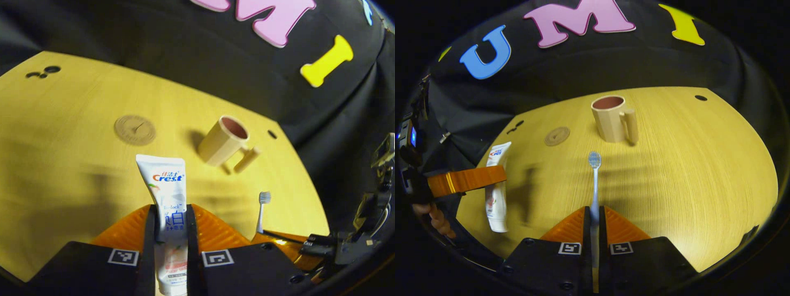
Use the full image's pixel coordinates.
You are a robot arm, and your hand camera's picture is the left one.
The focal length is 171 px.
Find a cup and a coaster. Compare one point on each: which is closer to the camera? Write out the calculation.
Cup: at (225, 141), depth ~ 32.6 cm
Coaster: at (135, 130), depth ~ 36.9 cm
Compare the depths: 32.6 < 36.9
Closer to the camera: cup
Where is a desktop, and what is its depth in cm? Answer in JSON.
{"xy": [44, 160], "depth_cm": 22.4}
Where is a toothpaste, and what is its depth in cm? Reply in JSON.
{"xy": [169, 207], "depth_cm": 12.3}
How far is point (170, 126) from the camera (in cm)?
43.0
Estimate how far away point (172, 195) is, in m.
0.127
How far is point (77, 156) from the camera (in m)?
0.262
